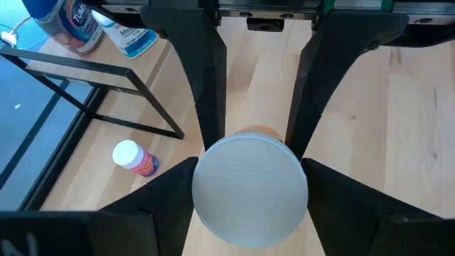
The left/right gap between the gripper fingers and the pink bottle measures fifteen centimetres left.
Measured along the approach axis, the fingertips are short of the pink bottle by nineteen centimetres.
